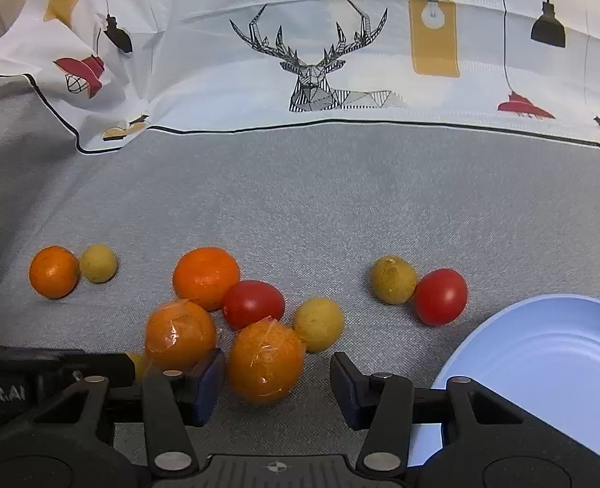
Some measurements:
Estimate the true distance between the point at (360, 105) and the point at (493, 470). Roughly is fine.
365 mm
I'd like to know which is nearer the camera: the point at (360, 105) or the point at (285, 151).
the point at (285, 151)
Which of the point at (395, 207) and the point at (354, 394) is at the greater distance from the camera?
the point at (395, 207)
In this picture, how far from the camera is the point at (498, 107)? Roughly is fine.
345 mm
What's the straight distance from the point at (395, 207) over to the point at (498, 107)? Roughly is fine.
229 mm
